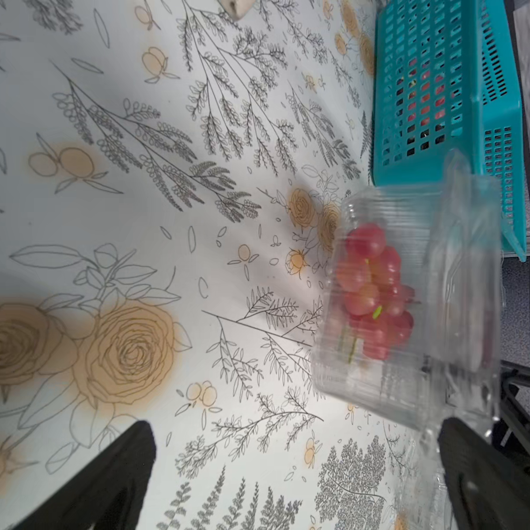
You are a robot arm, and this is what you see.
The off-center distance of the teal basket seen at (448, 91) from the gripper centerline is 5.0 in right.
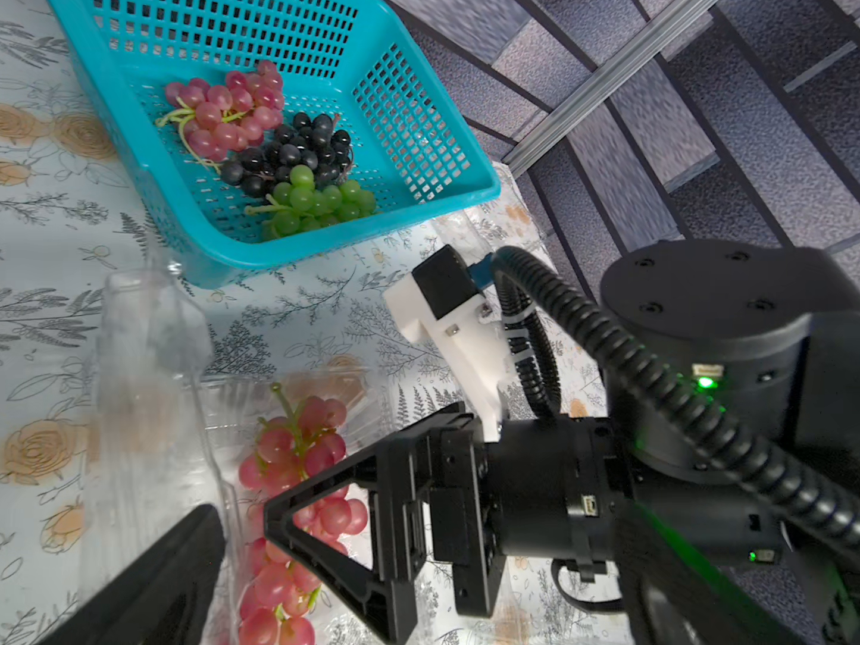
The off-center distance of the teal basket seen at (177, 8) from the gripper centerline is 7.4 in left.
